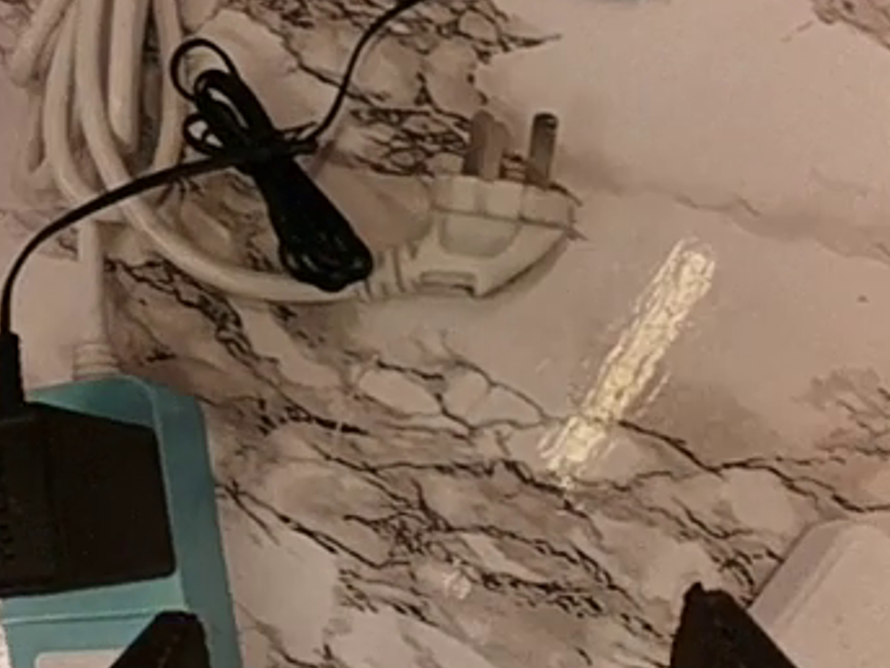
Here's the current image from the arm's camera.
If you number the objects in this photo along a horizontal line so that the black adapter at pixel 55,493 gets a smaller number than the white plug at pixel 498,229, do you start counting from the left or right?
Options: right | left
left
To move the teal power strip at pixel 65,638 away from the middle of the image, do I slide it left or right?
Options: left | right
left
To put the teal power strip at pixel 65,638 at the image centre by turning the camera, should the camera turn right or left?
Options: right | left
left
